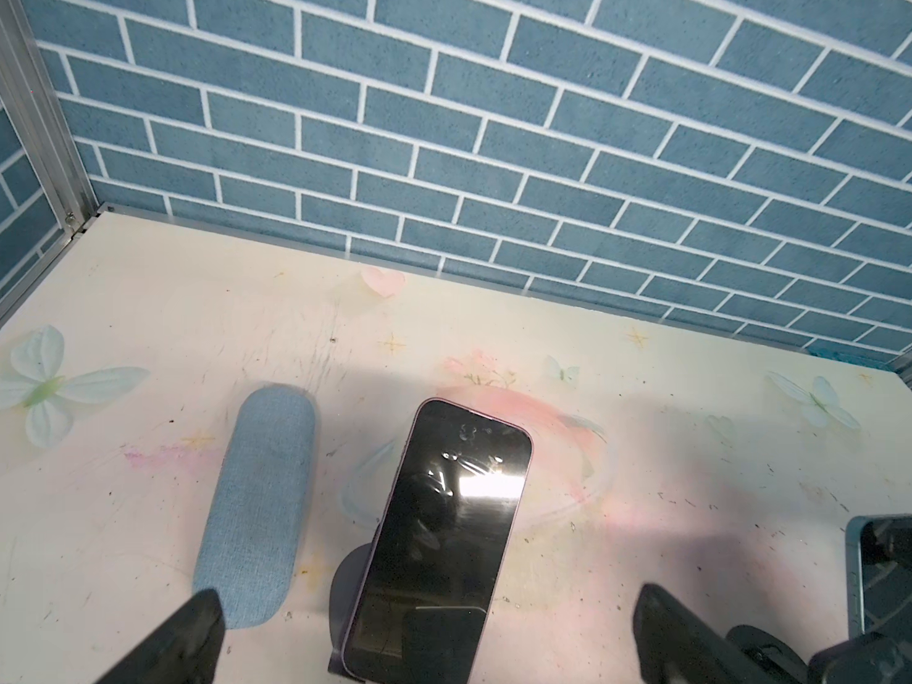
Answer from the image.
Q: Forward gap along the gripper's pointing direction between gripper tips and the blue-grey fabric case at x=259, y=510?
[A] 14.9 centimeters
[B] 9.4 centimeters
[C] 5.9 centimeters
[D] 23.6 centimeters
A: A
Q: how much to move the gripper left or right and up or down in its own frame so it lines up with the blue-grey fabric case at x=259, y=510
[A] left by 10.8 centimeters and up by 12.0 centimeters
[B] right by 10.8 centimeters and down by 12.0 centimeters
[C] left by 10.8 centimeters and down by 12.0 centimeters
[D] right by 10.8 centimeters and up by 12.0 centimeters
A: C
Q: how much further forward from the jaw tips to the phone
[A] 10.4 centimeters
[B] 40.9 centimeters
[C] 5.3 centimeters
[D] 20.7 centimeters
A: A
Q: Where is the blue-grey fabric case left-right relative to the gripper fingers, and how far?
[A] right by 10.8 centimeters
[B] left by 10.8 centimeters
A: B
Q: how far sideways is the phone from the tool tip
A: Right by 1.0 centimeters.
